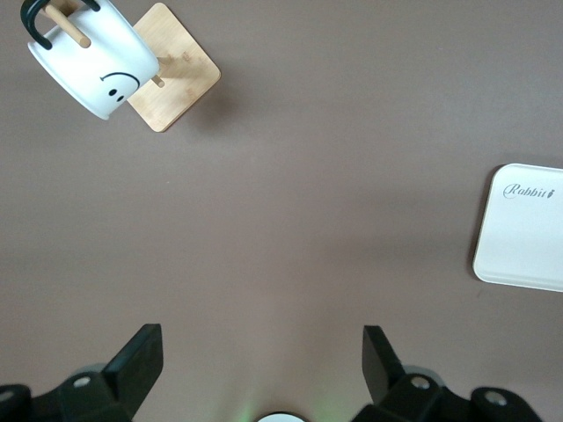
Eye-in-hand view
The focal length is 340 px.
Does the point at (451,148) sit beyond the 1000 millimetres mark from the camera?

No.

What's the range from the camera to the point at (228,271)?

658 millimetres.

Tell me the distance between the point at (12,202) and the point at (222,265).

423 millimetres.

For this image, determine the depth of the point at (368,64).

585 millimetres.

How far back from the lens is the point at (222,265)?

657 millimetres.

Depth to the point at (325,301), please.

660 millimetres.

